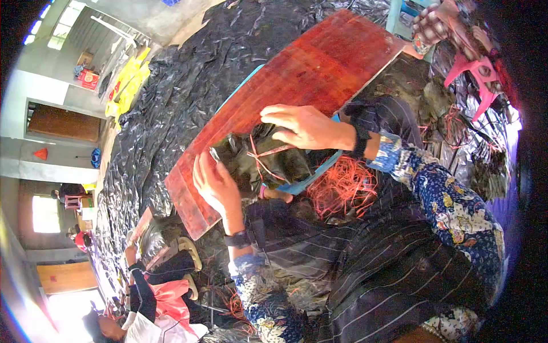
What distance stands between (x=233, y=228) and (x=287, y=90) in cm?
35.0

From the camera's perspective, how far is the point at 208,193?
368mm

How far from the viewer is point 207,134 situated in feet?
1.654

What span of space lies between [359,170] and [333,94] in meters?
0.478

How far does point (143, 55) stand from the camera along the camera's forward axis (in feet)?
4.534

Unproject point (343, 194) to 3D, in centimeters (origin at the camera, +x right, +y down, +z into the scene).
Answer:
(36.3, 10.9, 72.9)

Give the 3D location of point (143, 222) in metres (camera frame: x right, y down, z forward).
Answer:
(-0.649, 0.288, 0.768)

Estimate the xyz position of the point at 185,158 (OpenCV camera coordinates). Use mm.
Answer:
(-250, -38, 532)

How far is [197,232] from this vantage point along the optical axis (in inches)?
19.75

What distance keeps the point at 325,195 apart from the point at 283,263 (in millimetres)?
450

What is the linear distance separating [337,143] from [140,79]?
6.984 ft

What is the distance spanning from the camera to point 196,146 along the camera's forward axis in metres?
0.516

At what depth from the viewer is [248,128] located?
17.59 inches

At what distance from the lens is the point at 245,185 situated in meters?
0.427

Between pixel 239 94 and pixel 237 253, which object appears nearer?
pixel 237 253

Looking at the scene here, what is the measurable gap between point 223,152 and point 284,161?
165 mm

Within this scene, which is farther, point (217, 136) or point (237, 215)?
point (217, 136)

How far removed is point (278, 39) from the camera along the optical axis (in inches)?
36.71

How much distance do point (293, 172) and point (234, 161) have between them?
15.1 cm

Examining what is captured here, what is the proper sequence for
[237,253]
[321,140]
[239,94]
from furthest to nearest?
[239,94] → [237,253] → [321,140]

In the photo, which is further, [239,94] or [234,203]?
[239,94]

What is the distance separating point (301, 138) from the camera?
29.7 cm

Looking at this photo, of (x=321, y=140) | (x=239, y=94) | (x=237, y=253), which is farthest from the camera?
(x=239, y=94)
